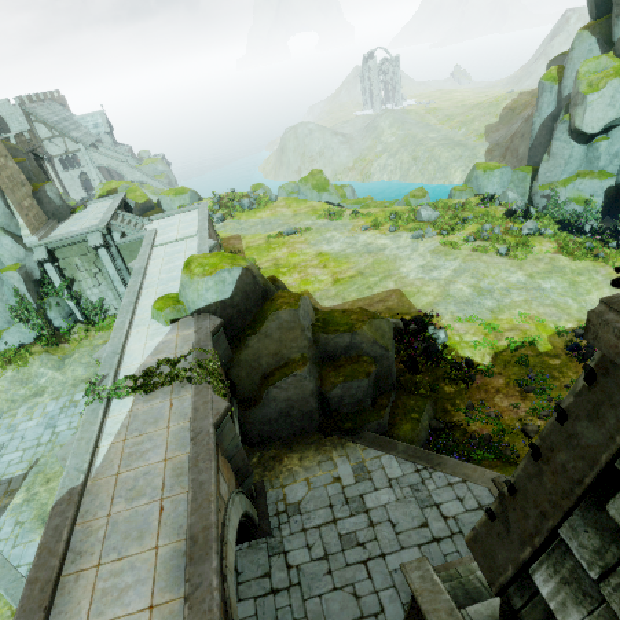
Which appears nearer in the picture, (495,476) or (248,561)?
(248,561)

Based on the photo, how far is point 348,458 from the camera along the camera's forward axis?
16309mm

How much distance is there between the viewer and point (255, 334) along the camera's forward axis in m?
17.3

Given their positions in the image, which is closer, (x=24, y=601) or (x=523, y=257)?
(x=24, y=601)

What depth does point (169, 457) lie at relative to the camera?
11582mm

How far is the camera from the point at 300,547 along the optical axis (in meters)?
13.6

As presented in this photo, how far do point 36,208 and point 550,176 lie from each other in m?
35.5

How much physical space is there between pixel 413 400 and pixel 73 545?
1354cm

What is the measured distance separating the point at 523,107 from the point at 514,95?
482 centimetres

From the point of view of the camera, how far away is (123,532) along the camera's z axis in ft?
32.1

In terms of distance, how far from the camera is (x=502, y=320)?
22.6m

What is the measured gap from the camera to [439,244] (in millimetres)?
30395

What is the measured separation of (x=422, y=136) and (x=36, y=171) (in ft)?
187

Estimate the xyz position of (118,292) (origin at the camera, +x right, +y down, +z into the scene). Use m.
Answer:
(-12.95, -1.12, 30.03)

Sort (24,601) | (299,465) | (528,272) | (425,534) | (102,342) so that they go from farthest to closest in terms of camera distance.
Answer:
(102,342), (528,272), (299,465), (425,534), (24,601)

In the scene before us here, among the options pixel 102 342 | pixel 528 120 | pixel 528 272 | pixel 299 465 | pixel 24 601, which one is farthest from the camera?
pixel 528 120

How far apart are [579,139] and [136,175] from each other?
194 feet

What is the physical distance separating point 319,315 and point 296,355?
2.52 meters

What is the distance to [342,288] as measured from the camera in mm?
27765

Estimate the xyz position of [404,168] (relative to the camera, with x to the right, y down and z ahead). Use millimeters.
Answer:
(14456, -21260, 68873)

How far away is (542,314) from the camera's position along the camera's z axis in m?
22.9

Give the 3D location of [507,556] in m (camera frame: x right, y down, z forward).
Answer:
(2.38, 2.96, 5.06)

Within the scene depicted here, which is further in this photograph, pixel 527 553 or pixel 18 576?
pixel 18 576
